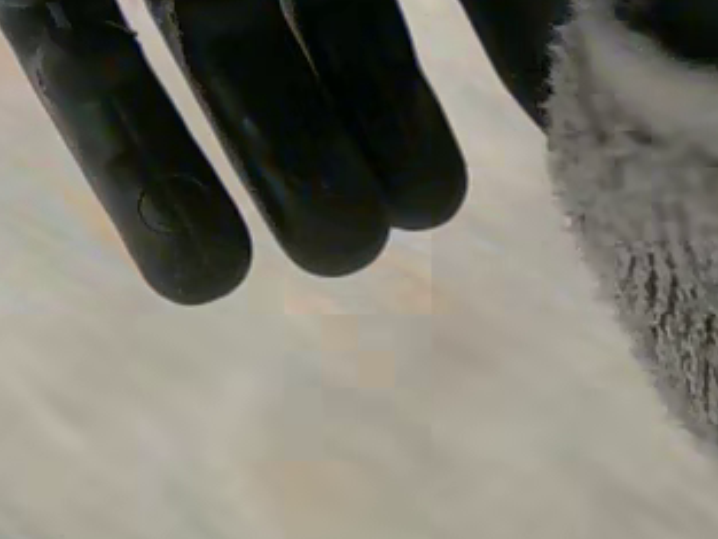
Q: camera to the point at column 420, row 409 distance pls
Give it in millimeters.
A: 547 millimeters.
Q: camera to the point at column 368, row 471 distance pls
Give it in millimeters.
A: 547 millimeters.
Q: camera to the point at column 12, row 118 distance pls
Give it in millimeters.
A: 626 millimeters.
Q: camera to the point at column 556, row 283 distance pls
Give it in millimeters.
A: 545 millimeters.
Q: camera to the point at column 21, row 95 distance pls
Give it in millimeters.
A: 628 millimeters.
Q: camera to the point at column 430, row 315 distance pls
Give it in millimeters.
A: 555 millimeters.
